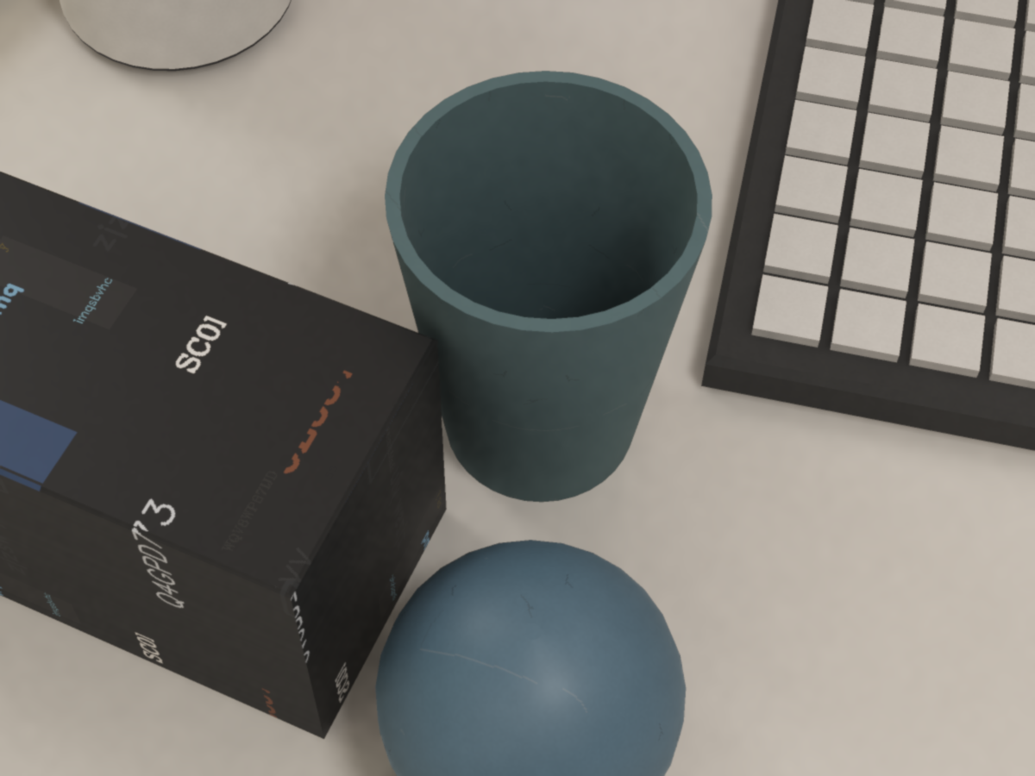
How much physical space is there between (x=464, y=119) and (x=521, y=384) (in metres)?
0.058

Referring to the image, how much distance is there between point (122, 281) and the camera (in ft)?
1.184

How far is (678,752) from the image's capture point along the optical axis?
15.26 inches

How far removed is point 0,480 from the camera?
0.341m

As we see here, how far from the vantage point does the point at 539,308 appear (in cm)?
42.9

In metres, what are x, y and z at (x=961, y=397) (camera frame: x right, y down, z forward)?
(0.105, 0.002, 0.419)

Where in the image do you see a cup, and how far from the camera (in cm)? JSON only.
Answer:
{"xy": [546, 244], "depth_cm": 41.1}

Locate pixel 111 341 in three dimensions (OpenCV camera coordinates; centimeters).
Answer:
(-8.1, -0.9, 35.3)

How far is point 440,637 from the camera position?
33.9 centimetres

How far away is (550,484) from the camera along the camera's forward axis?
0.410m

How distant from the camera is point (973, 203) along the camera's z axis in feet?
1.462

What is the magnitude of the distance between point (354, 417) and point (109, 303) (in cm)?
5.7

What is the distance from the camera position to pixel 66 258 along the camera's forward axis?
364mm

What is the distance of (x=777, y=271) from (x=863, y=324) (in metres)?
0.025

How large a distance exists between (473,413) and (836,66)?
155 millimetres

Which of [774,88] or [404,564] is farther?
[774,88]

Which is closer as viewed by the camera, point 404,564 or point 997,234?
point 404,564

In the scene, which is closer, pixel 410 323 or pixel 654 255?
pixel 654 255
